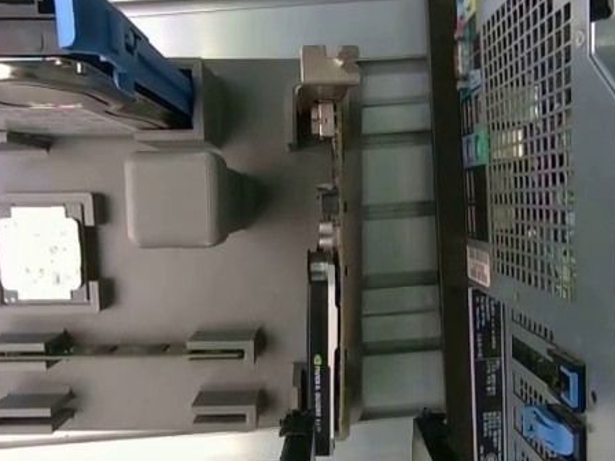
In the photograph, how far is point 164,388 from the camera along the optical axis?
0.311m

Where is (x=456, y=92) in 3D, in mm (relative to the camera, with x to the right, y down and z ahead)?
(78, -71, 283)

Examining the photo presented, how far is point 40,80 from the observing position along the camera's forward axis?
0.165m

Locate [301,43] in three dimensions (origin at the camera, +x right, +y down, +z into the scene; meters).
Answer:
(-0.003, -0.102, 0.303)

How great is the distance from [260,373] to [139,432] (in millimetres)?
84

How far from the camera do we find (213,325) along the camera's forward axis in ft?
1.013

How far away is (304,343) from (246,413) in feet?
0.166

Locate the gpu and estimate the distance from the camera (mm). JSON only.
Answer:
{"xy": [324, 305], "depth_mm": 230}

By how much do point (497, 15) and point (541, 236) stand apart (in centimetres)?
9.8

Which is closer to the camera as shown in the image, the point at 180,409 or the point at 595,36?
the point at 595,36

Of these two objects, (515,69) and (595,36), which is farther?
(515,69)

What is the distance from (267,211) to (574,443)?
0.193m

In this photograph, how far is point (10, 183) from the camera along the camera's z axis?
0.306m

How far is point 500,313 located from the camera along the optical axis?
290 millimetres

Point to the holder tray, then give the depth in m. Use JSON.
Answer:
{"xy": [172, 388], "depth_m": 0.311}

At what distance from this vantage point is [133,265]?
1.008 ft

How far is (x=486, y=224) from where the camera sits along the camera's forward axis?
0.843ft

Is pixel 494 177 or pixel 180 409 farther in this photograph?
pixel 180 409

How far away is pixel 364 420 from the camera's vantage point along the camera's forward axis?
1.036ft
